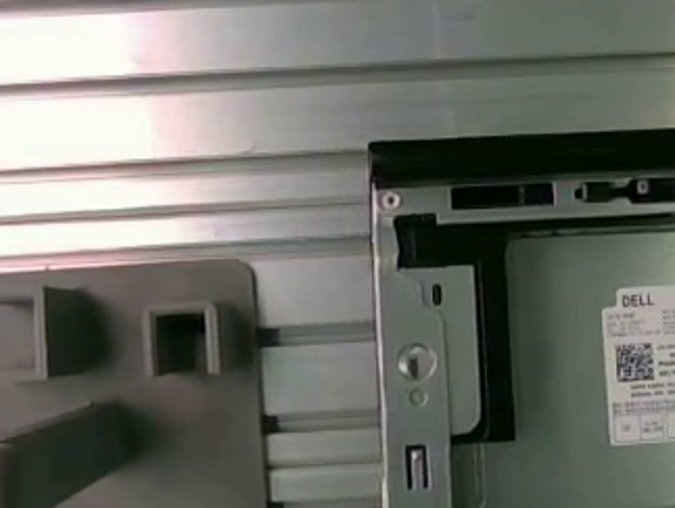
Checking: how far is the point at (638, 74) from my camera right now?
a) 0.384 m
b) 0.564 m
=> a
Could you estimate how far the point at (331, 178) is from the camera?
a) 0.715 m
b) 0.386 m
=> b
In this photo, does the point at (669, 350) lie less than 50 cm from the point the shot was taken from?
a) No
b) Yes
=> b
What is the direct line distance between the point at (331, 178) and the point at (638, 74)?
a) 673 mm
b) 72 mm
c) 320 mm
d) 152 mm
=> d
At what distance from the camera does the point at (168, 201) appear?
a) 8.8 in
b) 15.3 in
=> b
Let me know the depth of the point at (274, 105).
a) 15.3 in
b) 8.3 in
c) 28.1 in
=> a
